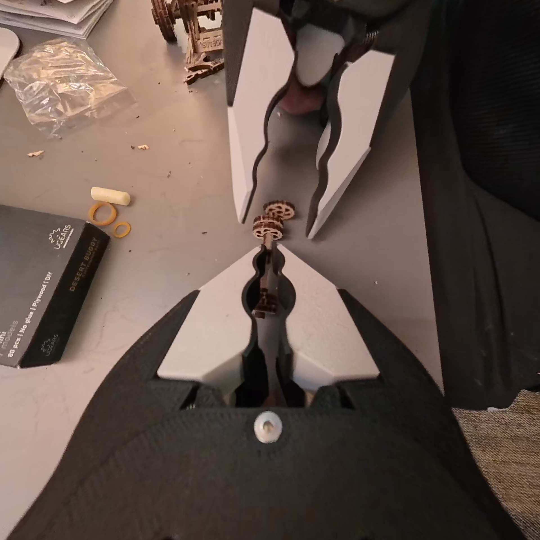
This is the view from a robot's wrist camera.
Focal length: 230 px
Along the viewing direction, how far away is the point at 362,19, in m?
approximately 0.108 m
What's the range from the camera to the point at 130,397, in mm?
approximately 58 mm
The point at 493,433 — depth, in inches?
approximately 28.5 in
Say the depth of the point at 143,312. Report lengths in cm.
approximately 15.7 cm
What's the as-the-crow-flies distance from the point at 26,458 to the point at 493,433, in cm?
approximately 111.7 cm
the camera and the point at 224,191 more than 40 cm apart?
no
